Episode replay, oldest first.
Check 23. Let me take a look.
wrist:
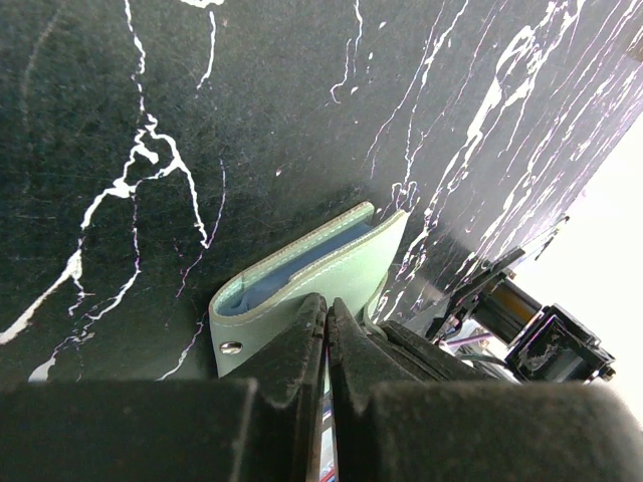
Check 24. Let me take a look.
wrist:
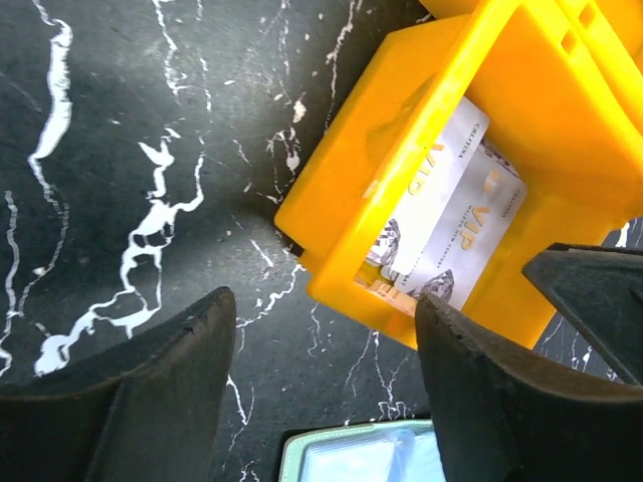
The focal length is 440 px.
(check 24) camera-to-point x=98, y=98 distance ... 16 centimeters
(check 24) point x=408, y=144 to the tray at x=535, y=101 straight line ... 8 centimeters
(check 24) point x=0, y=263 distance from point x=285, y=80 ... 13 centimeters
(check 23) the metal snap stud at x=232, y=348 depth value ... 14 centimeters
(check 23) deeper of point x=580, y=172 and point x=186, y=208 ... Point x=580, y=172
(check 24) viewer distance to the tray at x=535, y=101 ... 17 centimeters
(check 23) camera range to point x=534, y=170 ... 32 centimeters
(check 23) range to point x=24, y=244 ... 8 centimeters
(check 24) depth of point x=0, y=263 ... 16 centimeters
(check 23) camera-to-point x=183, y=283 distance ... 11 centimeters
